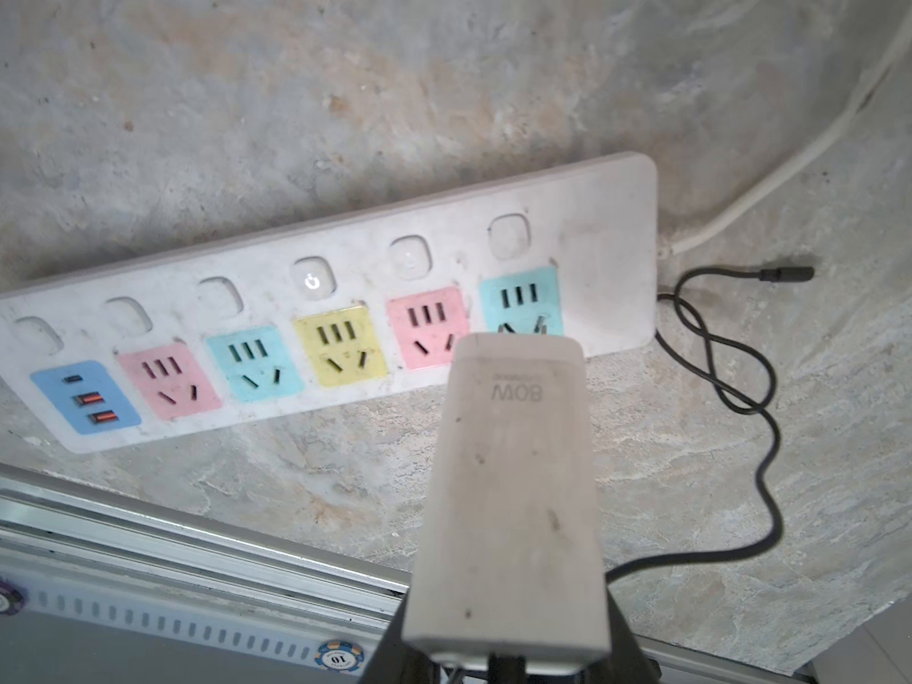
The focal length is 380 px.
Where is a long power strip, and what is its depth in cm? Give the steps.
Position in the image: (603, 237)
Endpoints: (310, 223), (349, 403)
Apparent span = sqrt((349 - 310)^2 + (403 - 223)^2) = 184 px
Real span: about 8.1 cm
Depth = focal length * real span / apparent span = 380 * 8.1 / 184 = 16.7 cm
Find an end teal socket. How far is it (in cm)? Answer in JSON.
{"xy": [520, 296], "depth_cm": 17.3}
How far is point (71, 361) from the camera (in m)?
0.18
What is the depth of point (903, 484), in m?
0.28
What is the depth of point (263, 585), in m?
0.29
